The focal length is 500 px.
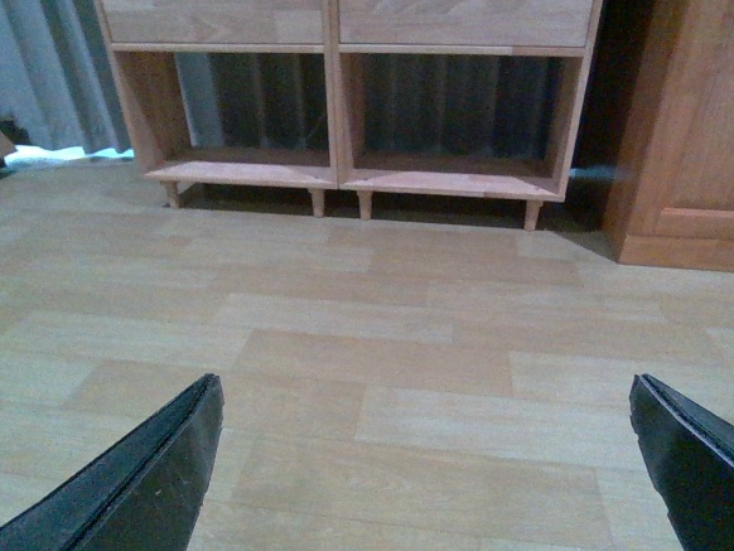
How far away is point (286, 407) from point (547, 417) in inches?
16.17

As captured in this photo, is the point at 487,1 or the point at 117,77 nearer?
the point at 487,1

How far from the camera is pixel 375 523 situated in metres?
0.63

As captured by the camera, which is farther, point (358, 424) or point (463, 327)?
point (463, 327)

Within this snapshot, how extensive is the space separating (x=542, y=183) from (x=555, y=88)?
264 mm

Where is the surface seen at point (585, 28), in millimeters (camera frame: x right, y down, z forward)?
(442, -500, 998)

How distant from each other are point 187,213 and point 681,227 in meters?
1.23

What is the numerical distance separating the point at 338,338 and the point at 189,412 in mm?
866

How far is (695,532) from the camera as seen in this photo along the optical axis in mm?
81

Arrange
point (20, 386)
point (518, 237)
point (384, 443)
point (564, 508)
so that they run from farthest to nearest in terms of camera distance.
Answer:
point (518, 237)
point (20, 386)
point (384, 443)
point (564, 508)

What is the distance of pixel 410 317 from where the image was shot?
0.99 meters

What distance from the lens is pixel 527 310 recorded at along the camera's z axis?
1.00 m

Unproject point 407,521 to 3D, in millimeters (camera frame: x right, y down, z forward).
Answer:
(52, 312, 630)

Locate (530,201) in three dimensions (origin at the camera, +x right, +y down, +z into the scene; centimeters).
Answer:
(41.9, -19.1, 127.5)

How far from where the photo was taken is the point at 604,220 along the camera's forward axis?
1.25 m

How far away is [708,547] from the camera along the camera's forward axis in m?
0.08

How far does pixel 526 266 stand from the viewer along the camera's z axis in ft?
3.70

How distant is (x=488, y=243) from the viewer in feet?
3.97

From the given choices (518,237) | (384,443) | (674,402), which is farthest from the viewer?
(518,237)

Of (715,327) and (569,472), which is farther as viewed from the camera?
(715,327)

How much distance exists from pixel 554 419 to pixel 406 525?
0.29 m

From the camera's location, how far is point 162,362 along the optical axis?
900 mm

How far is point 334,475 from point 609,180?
0.99m
